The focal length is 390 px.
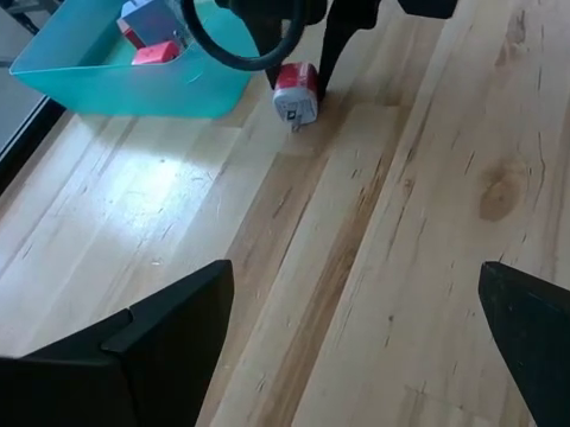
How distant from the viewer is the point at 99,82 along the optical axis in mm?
351

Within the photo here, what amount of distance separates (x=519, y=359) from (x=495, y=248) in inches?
4.63

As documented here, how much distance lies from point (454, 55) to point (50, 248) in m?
0.36

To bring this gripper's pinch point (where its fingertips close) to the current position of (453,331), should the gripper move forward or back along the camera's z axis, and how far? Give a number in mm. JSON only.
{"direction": "forward", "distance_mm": 69}

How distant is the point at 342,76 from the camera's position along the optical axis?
29.5 cm

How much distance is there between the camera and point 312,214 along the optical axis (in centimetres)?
24.5

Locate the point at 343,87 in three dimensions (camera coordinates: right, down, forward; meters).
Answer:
(0.045, -0.095, 0.288)

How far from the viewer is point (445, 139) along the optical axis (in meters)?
0.23

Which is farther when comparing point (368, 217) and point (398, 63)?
point (398, 63)

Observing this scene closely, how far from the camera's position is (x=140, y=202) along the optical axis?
0.33m

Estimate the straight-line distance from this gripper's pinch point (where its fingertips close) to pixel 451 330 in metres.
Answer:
0.10

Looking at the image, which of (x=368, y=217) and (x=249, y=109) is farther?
(x=249, y=109)

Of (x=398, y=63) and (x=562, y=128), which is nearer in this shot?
(x=562, y=128)

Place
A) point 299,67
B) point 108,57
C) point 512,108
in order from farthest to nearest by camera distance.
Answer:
point 108,57 > point 299,67 > point 512,108

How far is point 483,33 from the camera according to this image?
0.832ft

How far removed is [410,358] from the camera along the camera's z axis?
0.18 metres

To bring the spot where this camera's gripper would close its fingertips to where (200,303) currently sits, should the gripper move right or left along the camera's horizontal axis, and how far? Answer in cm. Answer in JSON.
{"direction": "left", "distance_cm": 3.8}

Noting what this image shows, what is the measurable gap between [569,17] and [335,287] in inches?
8.97

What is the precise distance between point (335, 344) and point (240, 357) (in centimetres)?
5.7

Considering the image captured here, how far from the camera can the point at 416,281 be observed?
19.6 cm

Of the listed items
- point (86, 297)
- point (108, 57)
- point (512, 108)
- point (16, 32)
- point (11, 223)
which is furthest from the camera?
point (16, 32)

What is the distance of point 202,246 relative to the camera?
27.4cm

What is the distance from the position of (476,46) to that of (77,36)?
434 mm

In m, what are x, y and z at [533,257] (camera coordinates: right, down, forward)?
(0.121, 0.022, 0.175)

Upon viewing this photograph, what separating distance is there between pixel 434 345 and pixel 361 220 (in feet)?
0.27

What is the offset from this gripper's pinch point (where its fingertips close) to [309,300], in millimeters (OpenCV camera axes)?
(-6, 30, 111)

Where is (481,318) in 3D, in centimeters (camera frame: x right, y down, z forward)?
(9.3, 5.0, 17.4)
